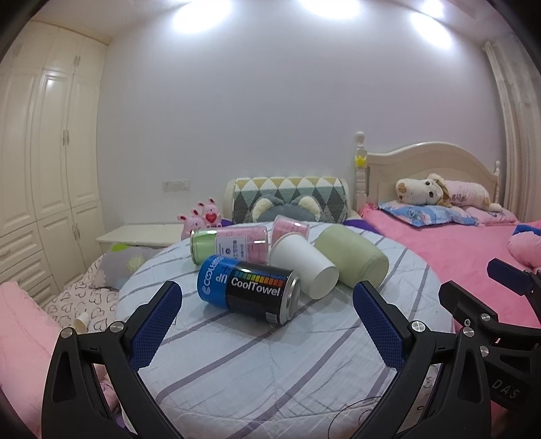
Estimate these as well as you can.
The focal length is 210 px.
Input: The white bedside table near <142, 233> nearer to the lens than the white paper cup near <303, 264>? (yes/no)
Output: No.
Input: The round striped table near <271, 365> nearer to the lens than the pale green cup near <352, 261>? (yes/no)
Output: Yes.
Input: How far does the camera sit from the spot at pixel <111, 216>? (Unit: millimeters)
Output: 1613 mm.
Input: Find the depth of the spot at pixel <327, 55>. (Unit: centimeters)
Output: 105.2 cm.
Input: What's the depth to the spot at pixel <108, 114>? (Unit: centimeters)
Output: 131.2 cm.
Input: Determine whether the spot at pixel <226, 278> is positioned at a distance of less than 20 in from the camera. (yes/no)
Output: Yes.
